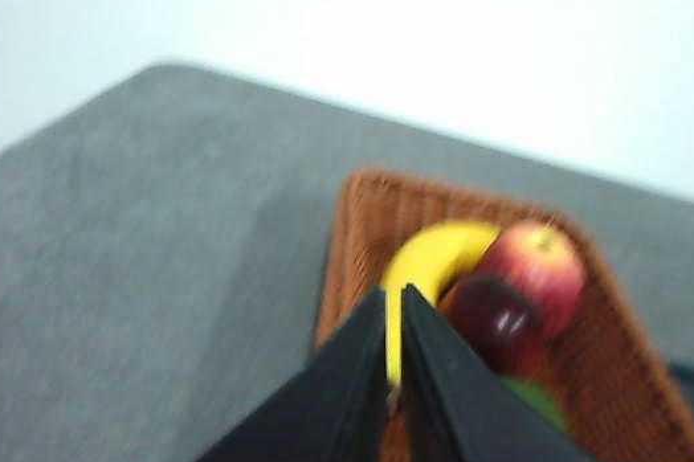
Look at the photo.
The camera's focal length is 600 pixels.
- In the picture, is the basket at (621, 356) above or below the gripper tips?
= below
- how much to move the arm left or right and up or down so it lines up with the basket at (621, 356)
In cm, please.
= right 13.5, then down 16.7
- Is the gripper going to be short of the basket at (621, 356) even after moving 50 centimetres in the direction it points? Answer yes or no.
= no
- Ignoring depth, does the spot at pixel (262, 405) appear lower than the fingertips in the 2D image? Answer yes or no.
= yes
